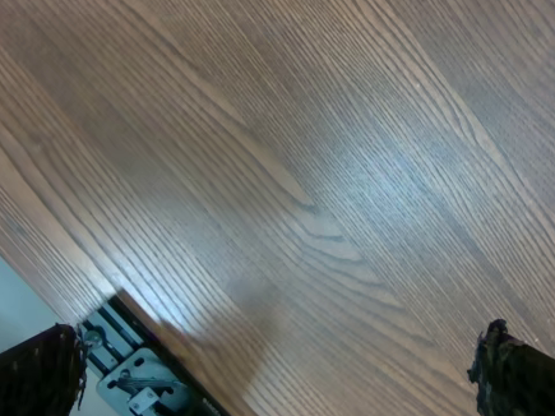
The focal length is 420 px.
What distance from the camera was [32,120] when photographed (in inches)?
15.05

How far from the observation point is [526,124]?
0.37 m

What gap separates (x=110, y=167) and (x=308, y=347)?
25.6cm

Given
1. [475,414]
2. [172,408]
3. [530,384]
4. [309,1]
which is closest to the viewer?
[530,384]

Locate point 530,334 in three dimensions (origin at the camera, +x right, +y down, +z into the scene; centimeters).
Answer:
(24.8, 12.4, 40.0)

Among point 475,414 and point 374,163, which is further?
point 475,414

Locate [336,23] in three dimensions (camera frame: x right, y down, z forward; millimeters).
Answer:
(52, -162, 360)

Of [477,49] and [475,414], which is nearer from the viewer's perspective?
[477,49]

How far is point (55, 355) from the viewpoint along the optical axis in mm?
87

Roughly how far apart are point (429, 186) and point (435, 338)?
15.1cm

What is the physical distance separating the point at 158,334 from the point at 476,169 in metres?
0.34

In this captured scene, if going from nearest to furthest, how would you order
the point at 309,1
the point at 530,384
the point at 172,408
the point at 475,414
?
the point at 530,384 < the point at 309,1 < the point at 172,408 < the point at 475,414

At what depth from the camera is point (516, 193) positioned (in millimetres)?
378

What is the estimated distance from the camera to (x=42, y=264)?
1.325 feet

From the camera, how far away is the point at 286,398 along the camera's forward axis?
16.52 inches

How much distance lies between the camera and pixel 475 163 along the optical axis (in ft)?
1.23

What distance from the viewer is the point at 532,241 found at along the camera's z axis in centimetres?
38.5

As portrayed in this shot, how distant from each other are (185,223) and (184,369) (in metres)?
0.14

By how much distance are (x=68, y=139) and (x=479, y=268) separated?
404mm

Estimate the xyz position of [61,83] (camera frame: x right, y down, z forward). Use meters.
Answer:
(-0.196, -0.113, 0.376)

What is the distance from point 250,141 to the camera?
0.38m

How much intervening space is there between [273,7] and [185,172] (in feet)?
0.55
